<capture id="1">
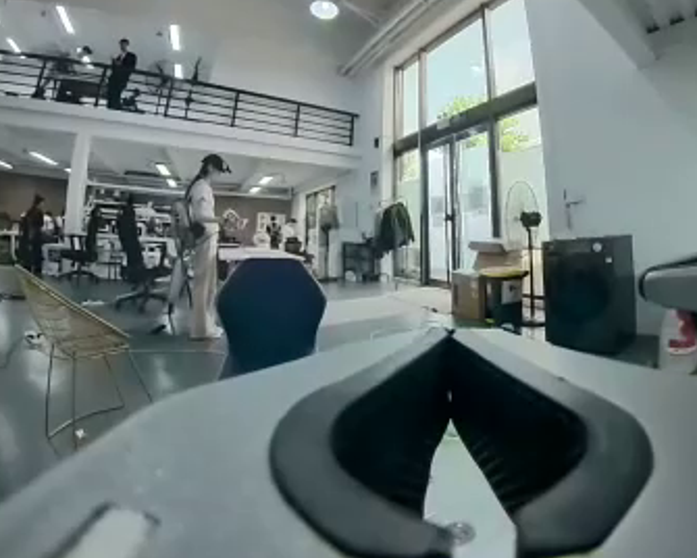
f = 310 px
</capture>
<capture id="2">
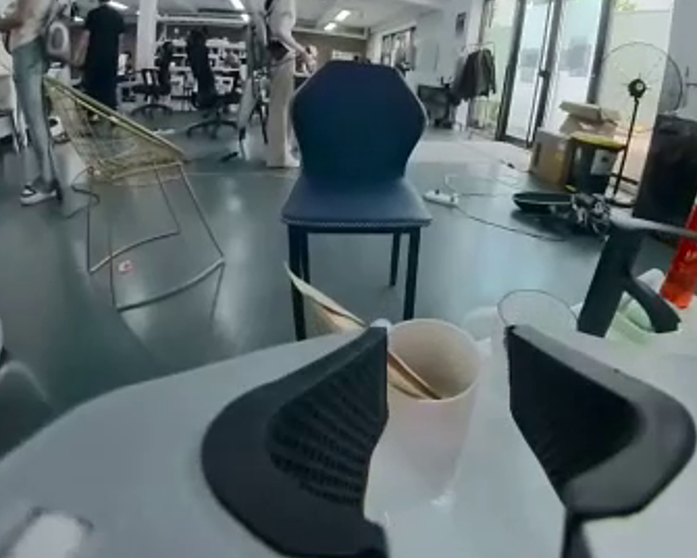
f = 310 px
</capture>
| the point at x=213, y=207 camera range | 1.8 meters. |
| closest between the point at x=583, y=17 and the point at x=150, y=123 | The point at x=583, y=17. |
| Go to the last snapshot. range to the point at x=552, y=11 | 2.4 meters. |
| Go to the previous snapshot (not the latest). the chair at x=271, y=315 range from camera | 1.4 meters. |
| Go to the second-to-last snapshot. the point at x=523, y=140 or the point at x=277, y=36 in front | The point at x=523, y=140. |
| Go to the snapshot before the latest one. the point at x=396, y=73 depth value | 5.4 meters. |
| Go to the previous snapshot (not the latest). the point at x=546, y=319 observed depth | 2.2 meters. |
